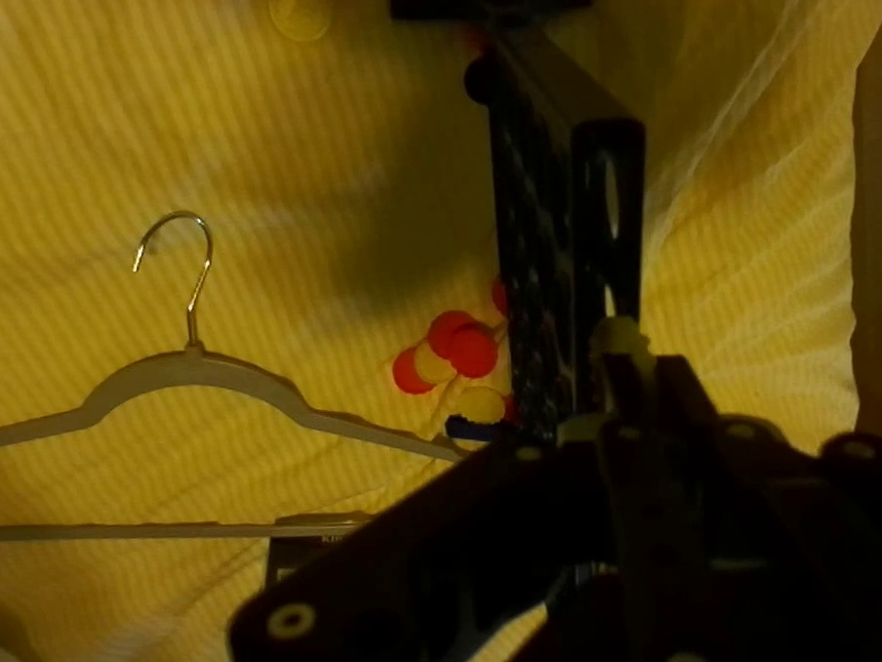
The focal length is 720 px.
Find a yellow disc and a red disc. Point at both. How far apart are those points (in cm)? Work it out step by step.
Yellow disc: at (301, 9), depth ≈ 33.9 cm
Red disc: at (474, 351), depth ≈ 44.1 cm
Difference across the image ≈ 18.3 cm
Depth difference = 44.1 − 33.9 = 10.2 cm
Distance = √(difference across the image² + depth difference²) = √(18.3² + 10.2²) = 21.0 cm
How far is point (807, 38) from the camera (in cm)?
39.7
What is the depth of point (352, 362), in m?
0.44
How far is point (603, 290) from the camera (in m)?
0.17
